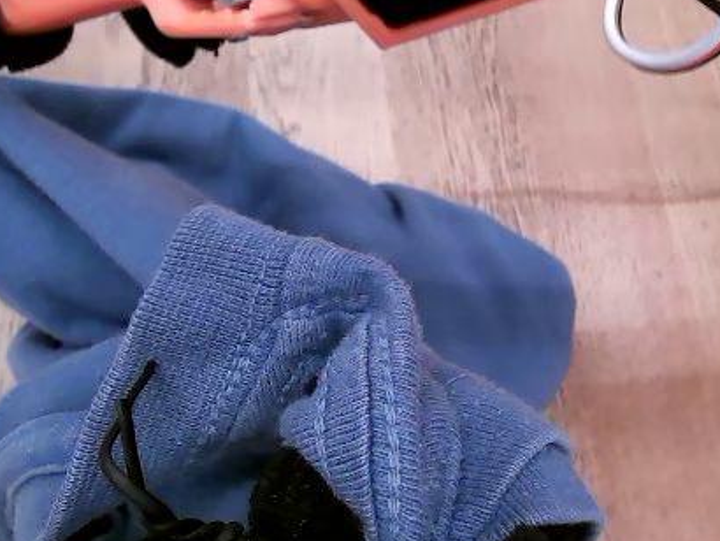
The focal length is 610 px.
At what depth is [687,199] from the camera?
324 mm

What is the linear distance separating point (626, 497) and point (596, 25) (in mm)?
280

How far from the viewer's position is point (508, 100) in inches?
13.46

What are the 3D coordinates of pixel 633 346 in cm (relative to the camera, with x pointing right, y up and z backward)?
(13.7, -3.9, -29.4)

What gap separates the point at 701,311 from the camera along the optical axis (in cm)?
30.3

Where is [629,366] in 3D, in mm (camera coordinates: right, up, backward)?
(134, -48, -291)

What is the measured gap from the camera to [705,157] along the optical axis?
13.15 inches

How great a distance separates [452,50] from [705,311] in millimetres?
204

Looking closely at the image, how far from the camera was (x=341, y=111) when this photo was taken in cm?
33.6

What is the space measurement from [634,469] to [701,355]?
7.1 cm

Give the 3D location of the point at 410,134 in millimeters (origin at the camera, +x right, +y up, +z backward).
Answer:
(28, 75, -333)

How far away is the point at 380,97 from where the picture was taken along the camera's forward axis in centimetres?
34.0

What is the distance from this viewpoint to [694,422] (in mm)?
281

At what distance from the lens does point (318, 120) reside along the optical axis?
0.334 m

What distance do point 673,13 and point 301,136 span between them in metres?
0.256

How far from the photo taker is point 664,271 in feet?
1.016

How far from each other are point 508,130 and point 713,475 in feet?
0.668

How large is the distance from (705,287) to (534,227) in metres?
0.096
